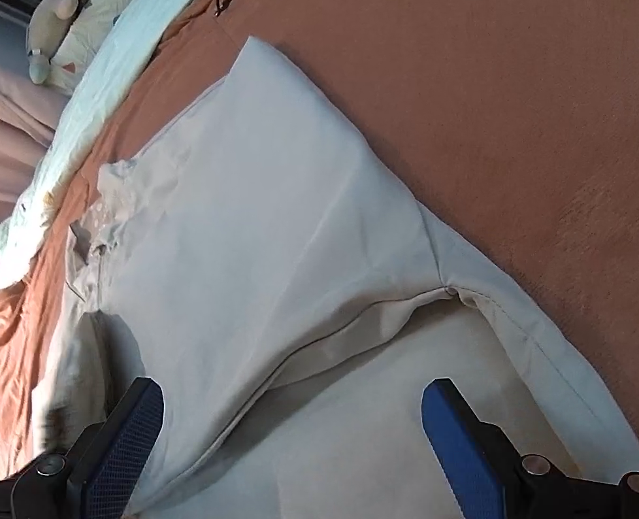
Comparing how far point (350, 364) and point (285, 87) are from the camera, the nearer is point (350, 364).
Comparing how far point (557, 218) and point (227, 260) are from the camera, the nearer is point (557, 218).
Comparing how far point (204, 110) and point (532, 152) are from the camera, the nearer is point (532, 152).
Point (350, 364) and point (557, 218) are 11.4 cm apart.
Relative to the camera, point (264, 415) sits at a depth of 20.7 cm.
The vector from point (532, 152) to point (285, 87) has a length of 19.0 cm.
